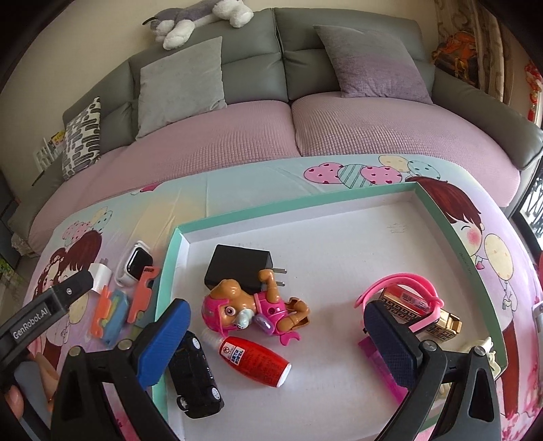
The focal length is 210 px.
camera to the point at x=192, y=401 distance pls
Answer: 11.0 centimeters or so.
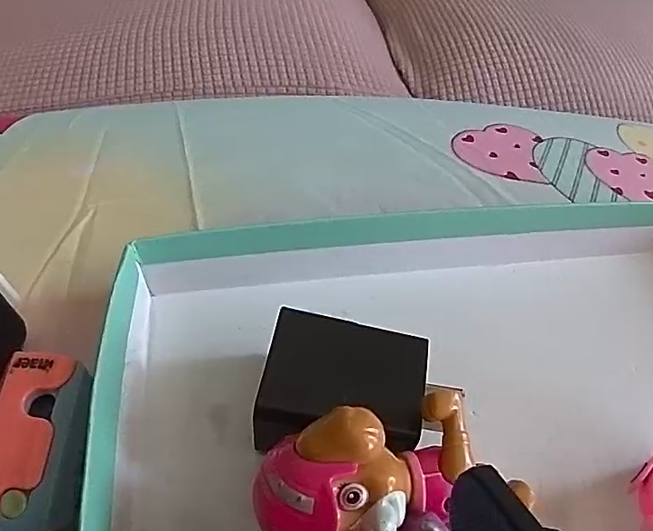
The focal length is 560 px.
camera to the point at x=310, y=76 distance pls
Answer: 40.4 centimeters or so.
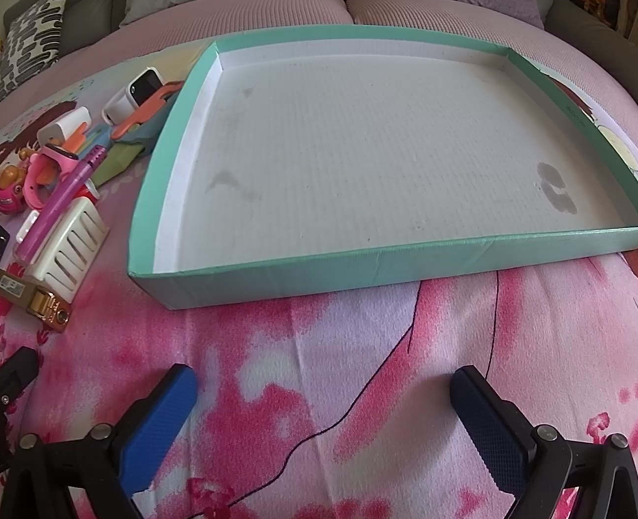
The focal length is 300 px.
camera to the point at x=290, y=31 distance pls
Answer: 21.0 centimeters or so.
